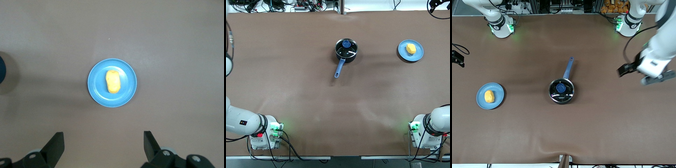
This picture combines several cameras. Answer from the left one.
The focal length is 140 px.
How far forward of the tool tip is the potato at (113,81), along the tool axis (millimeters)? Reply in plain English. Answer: Along the tool axis, the potato at (113,81) sits beyond the tool tip by 356 mm.
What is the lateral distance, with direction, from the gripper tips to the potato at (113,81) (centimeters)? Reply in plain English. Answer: To be in line with the potato at (113,81), the fingertips should slide 1.5 cm to the right.
